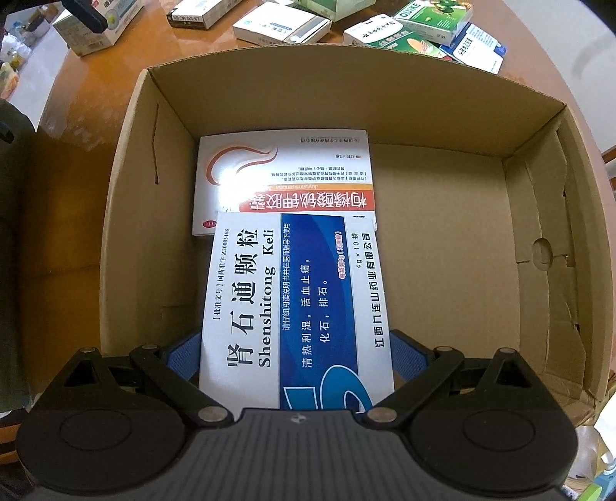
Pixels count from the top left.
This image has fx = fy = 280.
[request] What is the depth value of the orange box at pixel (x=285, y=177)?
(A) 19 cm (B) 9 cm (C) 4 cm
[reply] (A)
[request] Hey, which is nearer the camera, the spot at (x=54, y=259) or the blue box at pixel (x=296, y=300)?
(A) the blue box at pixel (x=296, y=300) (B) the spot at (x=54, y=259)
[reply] (A)
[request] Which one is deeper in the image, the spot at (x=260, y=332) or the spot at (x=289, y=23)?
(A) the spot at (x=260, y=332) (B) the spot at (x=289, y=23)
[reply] (B)
